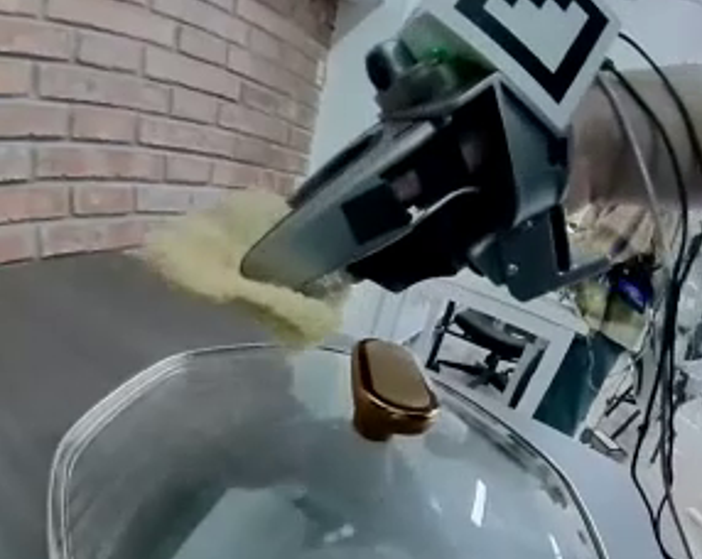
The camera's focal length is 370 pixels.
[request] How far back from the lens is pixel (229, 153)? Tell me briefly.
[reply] Pixel (229, 153) is at a depth of 79.6 cm.
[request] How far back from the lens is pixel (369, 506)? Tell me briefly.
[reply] Pixel (369, 506) is at a depth of 15.5 cm.
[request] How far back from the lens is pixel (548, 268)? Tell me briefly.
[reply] Pixel (548, 268) is at a depth of 18.5 cm.
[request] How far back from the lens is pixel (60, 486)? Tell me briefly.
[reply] Pixel (60, 486) is at a depth of 11.4 cm.
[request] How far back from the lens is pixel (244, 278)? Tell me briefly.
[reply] Pixel (244, 278) is at a depth of 16.6 cm.
